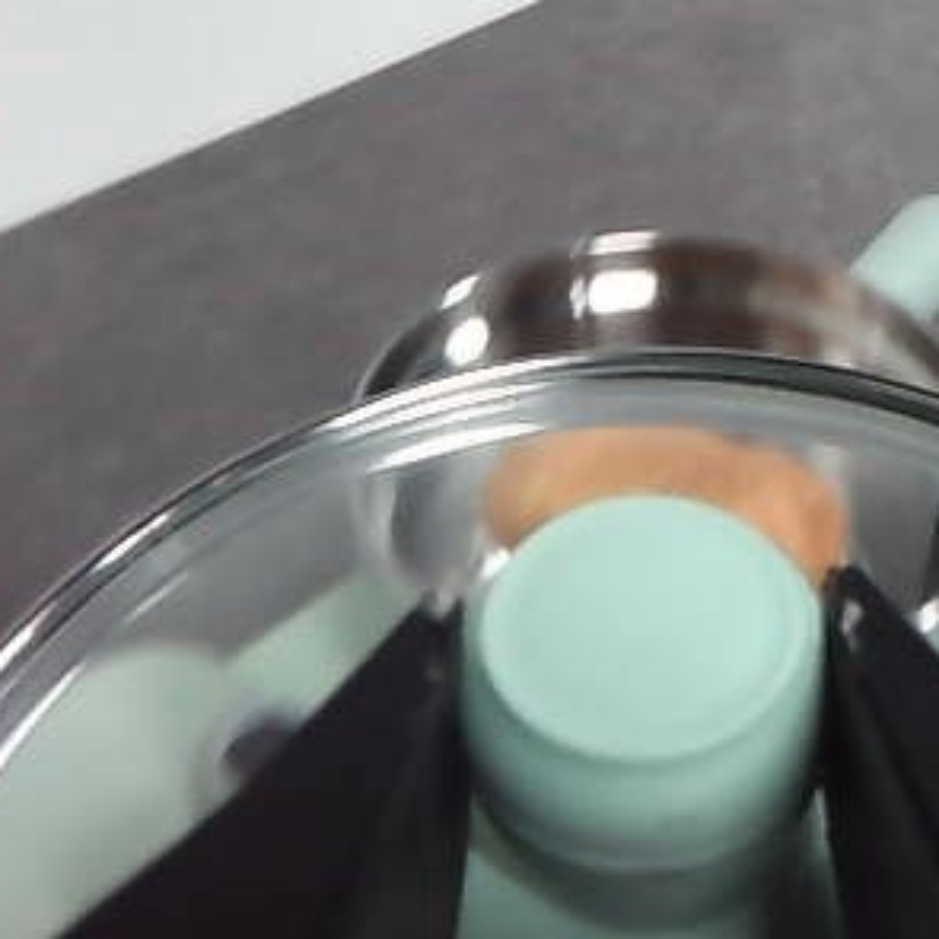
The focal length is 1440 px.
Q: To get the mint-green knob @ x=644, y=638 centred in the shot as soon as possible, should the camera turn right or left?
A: right
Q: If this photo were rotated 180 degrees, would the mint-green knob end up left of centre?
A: yes
